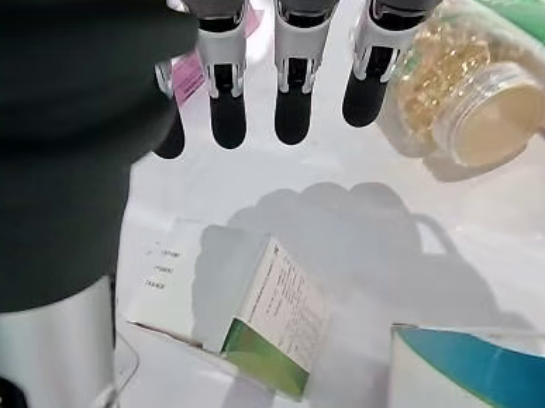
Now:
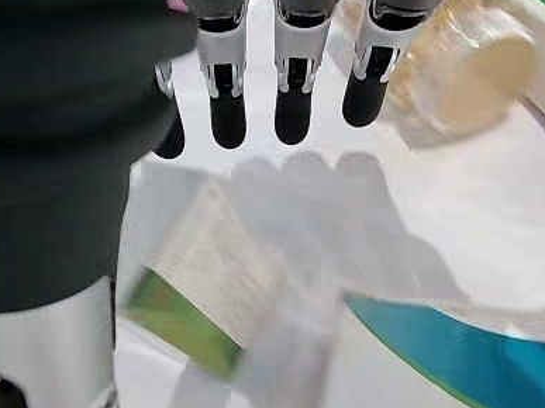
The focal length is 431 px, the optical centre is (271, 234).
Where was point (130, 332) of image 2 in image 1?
[202, 363]
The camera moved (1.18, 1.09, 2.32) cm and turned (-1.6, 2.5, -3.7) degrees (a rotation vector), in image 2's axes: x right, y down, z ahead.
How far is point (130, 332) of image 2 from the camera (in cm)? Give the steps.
Match in image 1: (202, 363)
Lens distortion: small
With the camera's turn undone = (202, 363) rotated by (1.6, -2.5, 3.7) degrees = (175, 346)
Parallax in x = 175 - 130 = 45 px
Pixels from centre = 175 - 271 = -96 px
Depth = (focal length · move right - pixels from centre · move ahead) / parallax = (431 · 1.18 - (-96) · 2.32) / 45 = (508.58 - (-222.72)) / 45 = 731.3 / 45 = 16.3 cm
